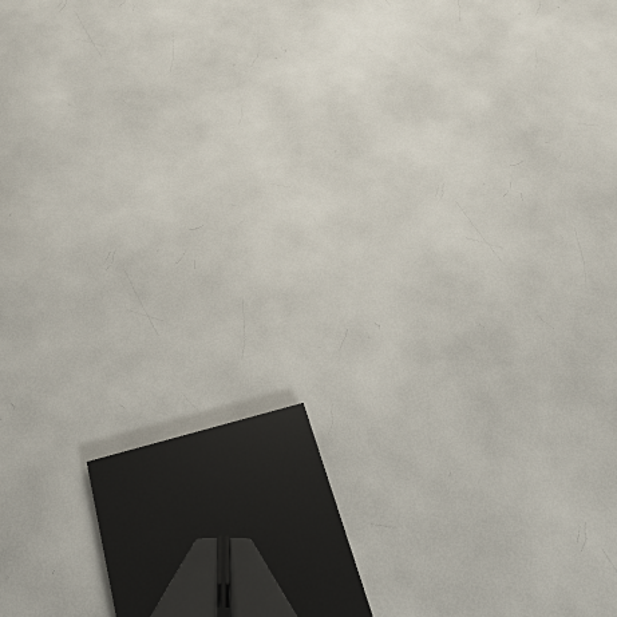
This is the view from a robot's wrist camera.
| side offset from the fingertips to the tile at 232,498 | right 4 mm |
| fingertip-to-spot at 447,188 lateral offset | right 117 mm |
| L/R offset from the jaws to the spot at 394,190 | right 89 mm |
